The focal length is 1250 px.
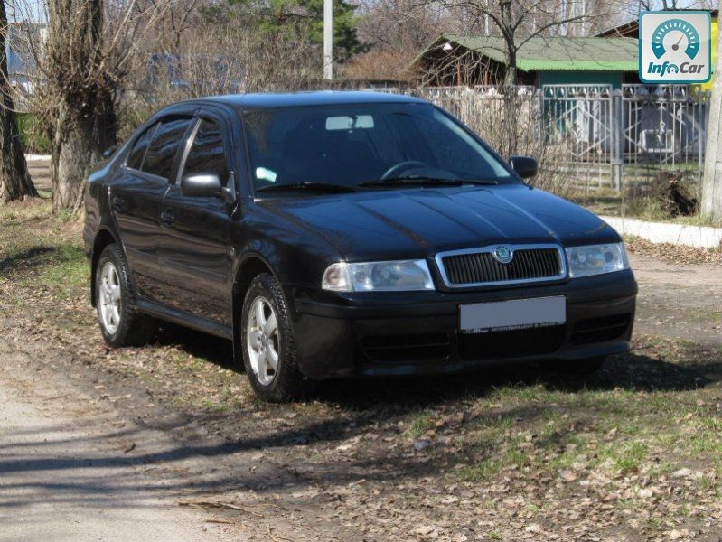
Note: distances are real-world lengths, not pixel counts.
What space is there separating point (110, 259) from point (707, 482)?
5.09 m

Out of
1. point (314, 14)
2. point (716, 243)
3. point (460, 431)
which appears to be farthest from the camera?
point (314, 14)

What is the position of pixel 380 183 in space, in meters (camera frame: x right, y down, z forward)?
(0.11, -0.50, 7.23)

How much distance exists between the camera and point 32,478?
575 cm

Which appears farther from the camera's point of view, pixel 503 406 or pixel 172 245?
pixel 172 245

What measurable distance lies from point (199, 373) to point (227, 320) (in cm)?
80

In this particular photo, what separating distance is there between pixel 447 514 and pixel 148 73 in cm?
1574

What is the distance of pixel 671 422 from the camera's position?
5.85 meters

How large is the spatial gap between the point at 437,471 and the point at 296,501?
27.0 inches

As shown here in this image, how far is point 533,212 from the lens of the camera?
22.4 feet

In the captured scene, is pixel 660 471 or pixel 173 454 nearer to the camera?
pixel 660 471

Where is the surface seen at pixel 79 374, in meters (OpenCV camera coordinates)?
(-1.81, 0.67, 8.08)

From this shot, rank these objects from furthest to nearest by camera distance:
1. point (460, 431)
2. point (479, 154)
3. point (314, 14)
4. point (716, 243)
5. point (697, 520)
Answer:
point (314, 14), point (716, 243), point (479, 154), point (460, 431), point (697, 520)

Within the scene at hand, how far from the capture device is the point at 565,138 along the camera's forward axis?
1666cm

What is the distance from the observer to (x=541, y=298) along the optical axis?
6359 mm

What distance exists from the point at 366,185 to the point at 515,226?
3.40 feet

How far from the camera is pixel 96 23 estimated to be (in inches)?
637

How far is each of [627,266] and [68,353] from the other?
4.06 metres

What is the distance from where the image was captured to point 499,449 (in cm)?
571

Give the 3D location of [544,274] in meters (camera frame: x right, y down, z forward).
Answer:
(0.94, 0.02, 6.42)

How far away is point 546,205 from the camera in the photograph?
700 cm

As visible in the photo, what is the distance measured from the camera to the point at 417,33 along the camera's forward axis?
52.8 metres

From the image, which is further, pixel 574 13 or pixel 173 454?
pixel 574 13
